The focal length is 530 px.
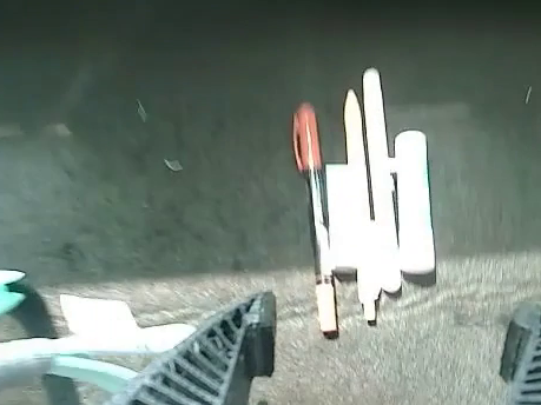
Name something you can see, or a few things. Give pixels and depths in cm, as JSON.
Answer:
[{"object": "red-capped pen", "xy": [315, 193], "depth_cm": 30.8}]

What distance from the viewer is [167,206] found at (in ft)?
1.00

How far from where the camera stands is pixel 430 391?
0.889 ft

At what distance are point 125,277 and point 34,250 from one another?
0.170 feet

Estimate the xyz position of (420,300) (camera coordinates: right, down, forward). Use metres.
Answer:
(0.081, 0.054, 0.286)

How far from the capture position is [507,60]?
1.109 feet

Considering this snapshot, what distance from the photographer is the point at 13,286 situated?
293 mm

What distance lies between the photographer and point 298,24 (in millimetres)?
348

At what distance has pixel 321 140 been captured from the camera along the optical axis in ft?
1.05

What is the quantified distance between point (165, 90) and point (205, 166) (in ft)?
0.19

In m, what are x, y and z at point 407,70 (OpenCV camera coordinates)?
(0.086, -0.083, 0.336)

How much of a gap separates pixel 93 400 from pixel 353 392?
132mm

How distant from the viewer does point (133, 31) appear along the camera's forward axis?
0.35 m

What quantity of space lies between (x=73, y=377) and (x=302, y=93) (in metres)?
0.20

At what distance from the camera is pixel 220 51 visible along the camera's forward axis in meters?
0.34
